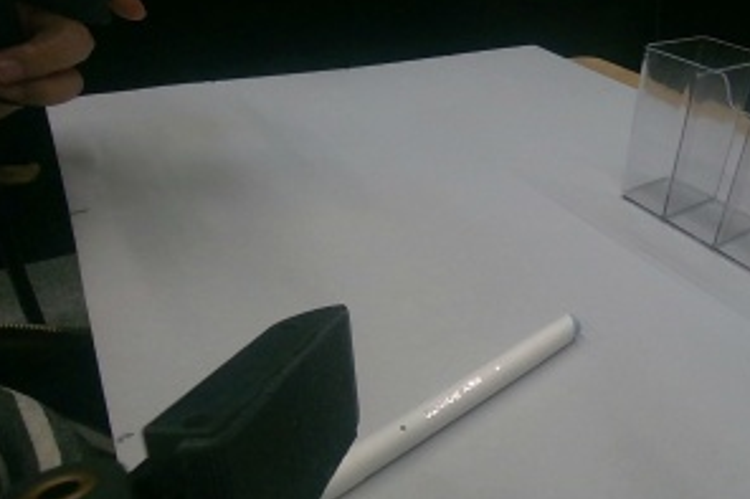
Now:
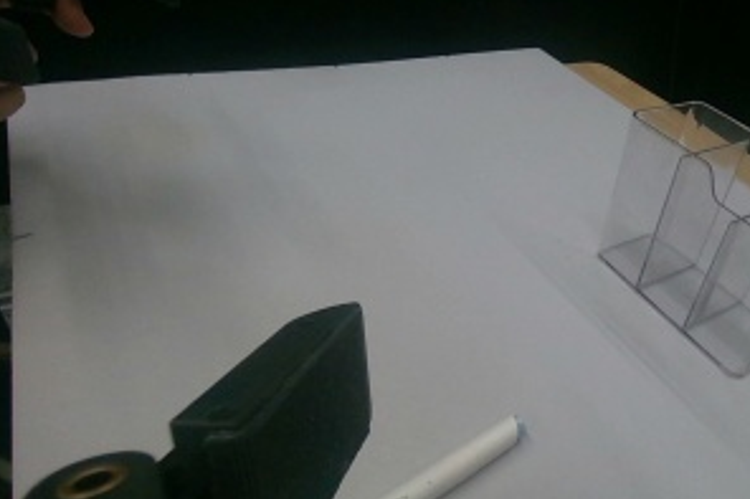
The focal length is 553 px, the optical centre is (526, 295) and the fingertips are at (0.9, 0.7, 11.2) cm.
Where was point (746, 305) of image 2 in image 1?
out of view
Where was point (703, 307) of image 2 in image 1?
[728, 229]
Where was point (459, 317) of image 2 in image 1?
[499, 250]
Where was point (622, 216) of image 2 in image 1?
[638, 165]
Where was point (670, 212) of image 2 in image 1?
[684, 157]
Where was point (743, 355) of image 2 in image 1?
out of view
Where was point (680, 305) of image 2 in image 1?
[706, 228]
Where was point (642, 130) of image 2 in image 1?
[656, 63]
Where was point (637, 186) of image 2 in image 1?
[648, 143]
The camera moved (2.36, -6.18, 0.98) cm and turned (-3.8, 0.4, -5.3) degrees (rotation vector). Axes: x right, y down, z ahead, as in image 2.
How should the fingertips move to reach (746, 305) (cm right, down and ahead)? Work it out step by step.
In image 1: out of view, so can't triangulate
Depth by eye ≈ 28.9 cm
Right of the camera = (x - centre x) * depth / focal length = (746 - 526) * 28.9 / 553 = 11.5 cm
Down from the camera = (y - centre y) * depth / focal length = (305 - 295) * 28.9 / 553 = 0.5 cm
Offset = (right, down, depth) - fingertips = (11.5, 0.5, 28.9) - (0.9, 0.7, 11.2) = (10.6, -0.2, 17.7) cm
Between the fingers? no
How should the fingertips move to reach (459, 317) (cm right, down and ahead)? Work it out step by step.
In image 1: (499, 250)
Lens distortion: small
Corrected for the turn = (499, 250) rotated by (3.8, -0.4, 5.3) degrees = (501, 210)
Parallax in y = 210 - 317 = -107 px
Pixels from centre = 210 - 295 = -85 px
Depth = (focal length * move down - pixels from centre * move ahead) / parallax = (553 * (-6.18) - (-85) * 0.98) / (-107) = (-3417.54 - (-83.3)) / (-107) = -3334.24 / (-107) = 31.2 cm
Right of the camera = (x - centre x) * depth / focal length = (459 - 526) * 31.2 / 553 = -3.8 cm
Down from the camera = (y - centre y) * depth / focal length = (317 - 295) * 31.2 / 553 = 1.2 cm
Offset = (right, down, depth) - fingertips = (-3.8, 1.2, 31.2) - (0.9, 0.7, 11.2) = (-4.7, 0.5, 20.0) cm
Between the fingers? no
